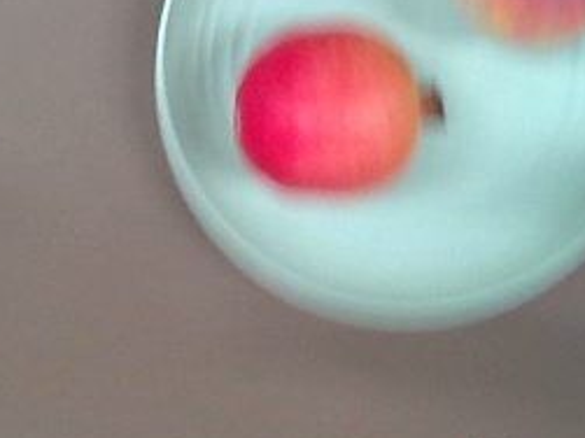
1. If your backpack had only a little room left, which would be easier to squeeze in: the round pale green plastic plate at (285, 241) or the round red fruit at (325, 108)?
the round red fruit
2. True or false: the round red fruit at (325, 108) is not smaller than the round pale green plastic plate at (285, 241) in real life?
false
